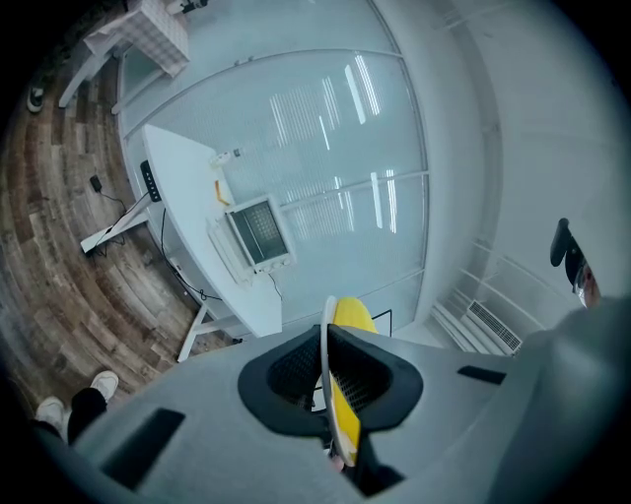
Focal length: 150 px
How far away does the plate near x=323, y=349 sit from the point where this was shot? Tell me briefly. The range from the camera to the plate near x=323, y=349 is 9.4 centimetres.
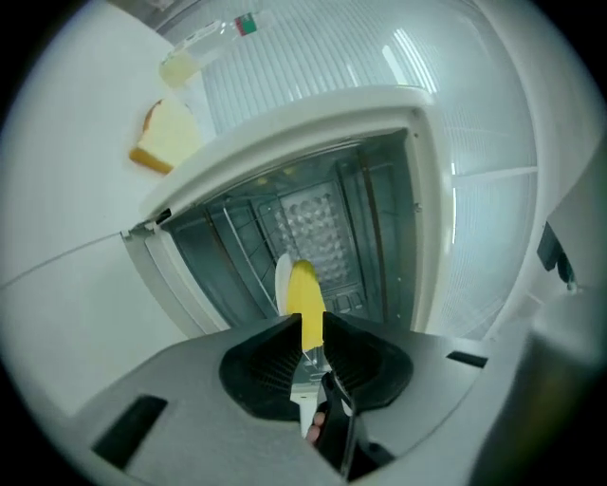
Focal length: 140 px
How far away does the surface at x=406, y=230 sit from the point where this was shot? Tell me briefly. The range from the camera to the surface at x=406, y=230 is 11.4 centimetres.
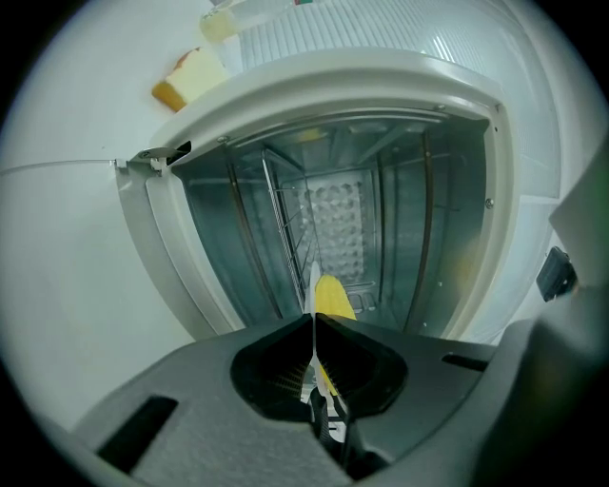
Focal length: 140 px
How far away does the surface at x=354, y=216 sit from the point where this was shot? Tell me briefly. The range from the camera to the surface at x=354, y=216 is 29.2 centimetres.
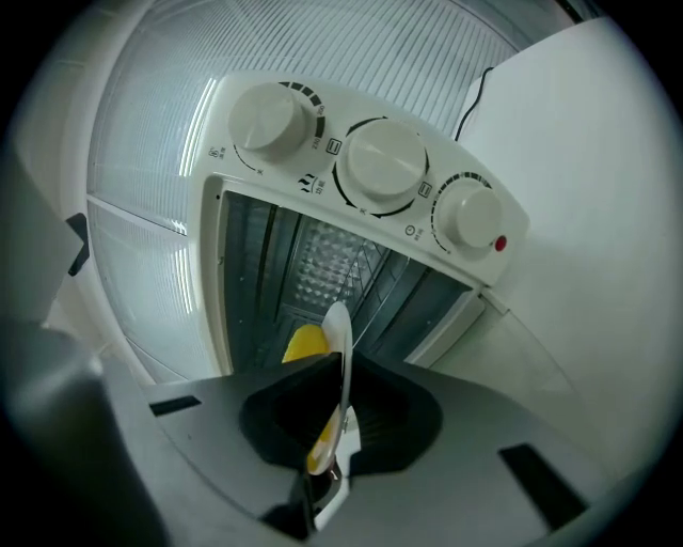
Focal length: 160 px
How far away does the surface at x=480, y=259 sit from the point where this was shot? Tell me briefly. The range from the camera to the surface at x=480, y=259 is 9.8 centimetres.
